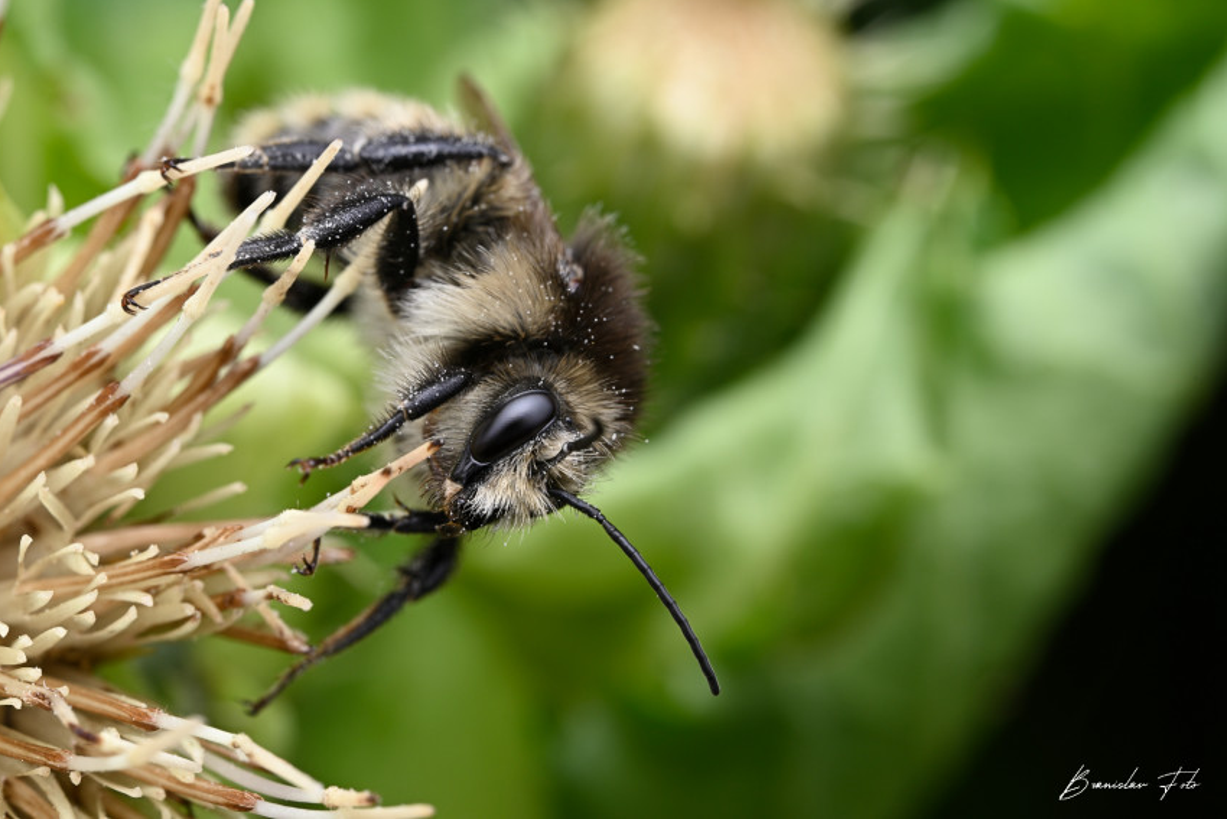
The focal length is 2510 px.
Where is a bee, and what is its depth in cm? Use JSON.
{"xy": [459, 324], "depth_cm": 5.0}
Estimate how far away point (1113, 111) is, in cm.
7.7
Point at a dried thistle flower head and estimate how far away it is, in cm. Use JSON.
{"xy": [723, 35], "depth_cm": 7.2}
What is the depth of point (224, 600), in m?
0.050
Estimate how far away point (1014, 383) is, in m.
0.067
